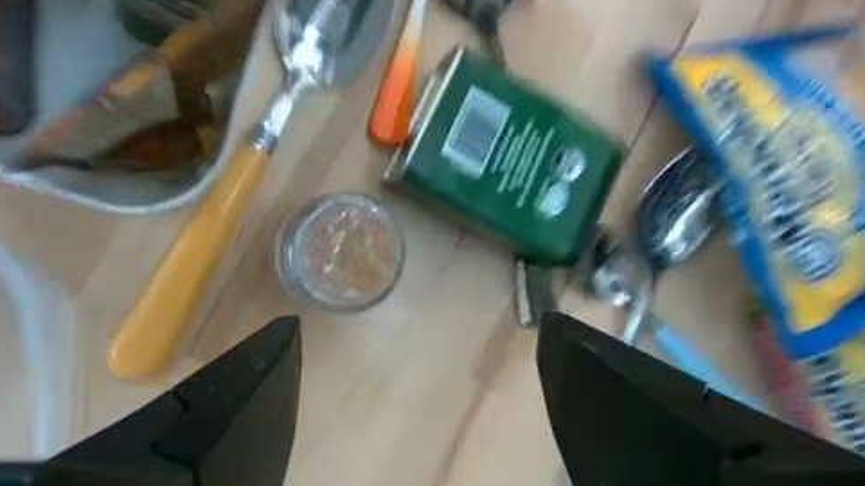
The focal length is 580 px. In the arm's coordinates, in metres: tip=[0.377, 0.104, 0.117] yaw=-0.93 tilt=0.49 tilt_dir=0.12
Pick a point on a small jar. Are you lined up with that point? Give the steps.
Small jar: pixel (338, 251)
Where the gripper would land: (343, 315)
Gap right in the image ~ -0.002 m
Gap up in the image ~ 0.019 m
Image right, in the arm's axes = (cos(yaw), sin(yaw)) = (cos(-0.93), sin(-0.93)) = (0.598, -0.802)
Image up, in the arm's axes = (-sin(yaw), cos(yaw)) = (0.802, 0.598)
Move = gap right * image right + gap up * image up = -0.002 * (0.598, -0.802) + 0.019 * (0.802, 0.598) = (0.014, 0.013) m
Target = tip + move = (0.377, 0.104) + (0.014, 0.013) = (0.391, 0.117) m
Length of the move = sqrt(0.014**2 + 0.013**2) = 0.019 m
Lined up (within 0.02 m)? 0.019 < 0.02, so yes
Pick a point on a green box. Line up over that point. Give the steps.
Green box: pixel (506, 157)
Where the gripper would land: (343, 315)
Gap right in the image ~ 0.069 m
Gap up in the image ~ 0.058 m
Image right, in the arm's axes = (cos(yaw), sin(yaw)) = (cos(-0.93), sin(-0.93)) = (0.598, -0.802)
Image up, in the arm's axes = (-sin(yaw), cos(yaw)) = (0.802, 0.598)
Move = gap right * image right + gap up * image up = 0.069 * (0.598, -0.802) + 0.058 * (0.802, 0.598) = (0.088, -0.021) m
Target = tip + move = (0.377, 0.104) + (0.088, -0.021) = (0.465, 0.083) m
Length of the move = sqrt(0.088**2 + (-0.021)**2) = 0.090 m
Lined up to begin with (within 0.02 m)? 0.090 >= 0.02, so no
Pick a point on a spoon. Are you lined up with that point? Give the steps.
Spoon: pixel (335, 15)
Where the gripper would land: (343, 315)
Gap right in the image ~ 0.004 m
Gap up in the image ~ 0.111 m
Image right, in the arm's axes = (cos(yaw), sin(yaw)) = (cos(-0.93), sin(-0.93)) = (0.598, -0.802)
Image up, in the arm's axes = (-sin(yaw), cos(yaw)) = (0.802, 0.598)
Move = gap right * image right + gap up * image up = 0.004 * (0.598, -0.802) + 0.111 * (0.802, 0.598) = (0.091, 0.063) m
Target = tip + move = (0.377, 0.104) + (0.091, 0.063) = (0.468, 0.167) m
Length of the move = sqrt(0.091**2 + 0.063**2) = 0.111 m
Lined up (within 0.02 m)? 0.111 >= 0.02, so no
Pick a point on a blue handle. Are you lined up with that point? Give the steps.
Blue handle: pixel (678, 348)
Where the gripper would land: (343, 315)
Gap right in the image ~ 0.172 m
Gap up in the image ~ -0.022 m
Image right, in the arm's axes = (cos(yaw), sin(yaw)) = (cos(-0.93), sin(-0.93)) = (0.598, -0.802)
Image up, in the arm's axes = (-sin(yaw), cos(yaw)) = (0.802, 0.598)
Move = gap right * image right + gap up * image up = 0.172 * (0.598, -0.802) + (-0.022) * (0.802, 0.598) = (0.085, -0.151) m
Target = tip + move = (0.377, 0.104) + (0.085, -0.151) = (0.462, -0.047) m
Length of the move = sqrt(0.085**2 + (-0.151)**2) = 0.173 m
Lined up (within 0.02 m)? 0.173 >= 0.02, so no
